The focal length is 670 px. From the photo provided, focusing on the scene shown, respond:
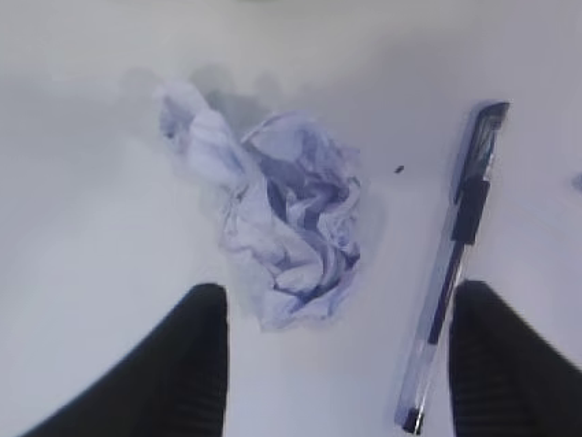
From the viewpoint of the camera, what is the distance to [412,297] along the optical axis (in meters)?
0.294

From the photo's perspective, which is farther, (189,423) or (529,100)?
(529,100)

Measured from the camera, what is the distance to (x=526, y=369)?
0.088 m

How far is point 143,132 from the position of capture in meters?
0.290

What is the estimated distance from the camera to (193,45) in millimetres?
294

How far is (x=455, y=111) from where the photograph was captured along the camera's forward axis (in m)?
0.301

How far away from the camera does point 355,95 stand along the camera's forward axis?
0.298 meters

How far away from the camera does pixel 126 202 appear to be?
28.7cm

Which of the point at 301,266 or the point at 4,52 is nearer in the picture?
the point at 301,266

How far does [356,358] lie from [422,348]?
0.029 m

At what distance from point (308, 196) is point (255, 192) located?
2.5 cm

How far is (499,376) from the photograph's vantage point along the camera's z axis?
9.1 cm

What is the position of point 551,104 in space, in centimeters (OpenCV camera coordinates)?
(12.1, -5.3, 30.5)

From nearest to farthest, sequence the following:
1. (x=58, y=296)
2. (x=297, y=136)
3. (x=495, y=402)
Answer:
1. (x=495, y=402)
2. (x=297, y=136)
3. (x=58, y=296)

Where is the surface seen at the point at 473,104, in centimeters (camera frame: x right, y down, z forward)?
(8.4, -5.2, 30.2)

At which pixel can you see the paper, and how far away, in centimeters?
(288,218), 24.6 centimeters

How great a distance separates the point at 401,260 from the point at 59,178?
0.487ft

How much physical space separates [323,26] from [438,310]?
136mm
